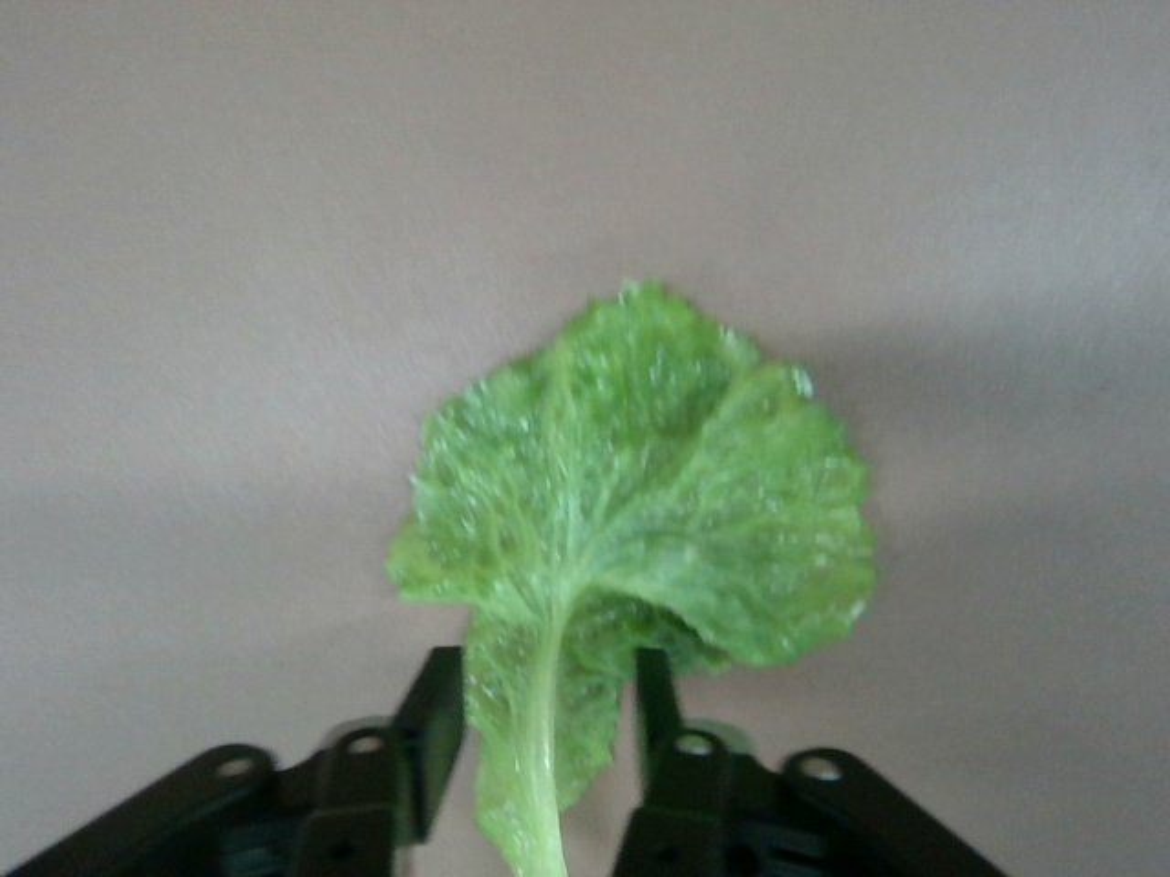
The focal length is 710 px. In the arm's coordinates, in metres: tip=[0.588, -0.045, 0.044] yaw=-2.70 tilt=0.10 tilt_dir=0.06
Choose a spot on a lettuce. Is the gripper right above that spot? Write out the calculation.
Lettuce: at (633, 528)
Going straight down, the gripper lands at: (566, 660)
Offset right in the image ~ 0.020 m
Offset up in the image ~ 0.038 m
Image right, in the arm's axes = (cos(yaw), sin(yaw)) = (cos(-2.70), sin(-2.70)) = (-0.904, -0.427)
Image up, in the arm's axes = (-sin(yaw), cos(yaw)) = (0.427, -0.904)
Move = offset right * image right + offset up * image up = 0.020 * (-0.904, -0.427) + 0.038 * (0.427, -0.904) = (-0.002, -0.043) m
Target = tip + move = (0.588, -0.045) + (-0.002, -0.043) = (0.586, -0.088) m
Length of the move = sqrt((-0.002)**2 + (-0.043)**2) = 0.043 m
Lined up (within 0.02 m)? 0.043 >= 0.02, so no
